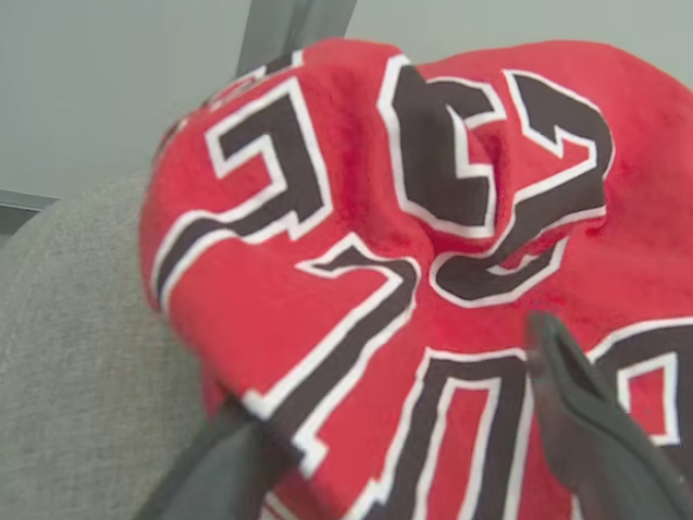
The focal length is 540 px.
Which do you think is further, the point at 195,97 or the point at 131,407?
the point at 195,97

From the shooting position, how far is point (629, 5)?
489 millimetres

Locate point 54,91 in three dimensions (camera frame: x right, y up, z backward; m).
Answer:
(-0.249, 0.144, -0.497)

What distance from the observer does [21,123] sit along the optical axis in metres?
0.512

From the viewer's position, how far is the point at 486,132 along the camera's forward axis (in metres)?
0.120

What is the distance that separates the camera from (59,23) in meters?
0.461

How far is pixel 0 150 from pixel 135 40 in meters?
0.173

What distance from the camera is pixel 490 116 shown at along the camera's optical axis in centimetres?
12.1

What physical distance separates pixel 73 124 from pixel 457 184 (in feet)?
1.626

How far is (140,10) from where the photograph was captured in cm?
46.0

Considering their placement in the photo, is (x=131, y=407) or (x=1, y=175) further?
(x=1, y=175)

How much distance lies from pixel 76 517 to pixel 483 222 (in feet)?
0.421

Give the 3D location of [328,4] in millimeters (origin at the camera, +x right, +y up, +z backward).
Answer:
(-13, 214, -473)

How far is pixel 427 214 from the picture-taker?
4.54 inches

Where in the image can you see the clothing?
[467, 250]

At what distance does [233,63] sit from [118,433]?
40.8cm

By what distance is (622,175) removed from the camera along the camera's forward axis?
0.132 meters
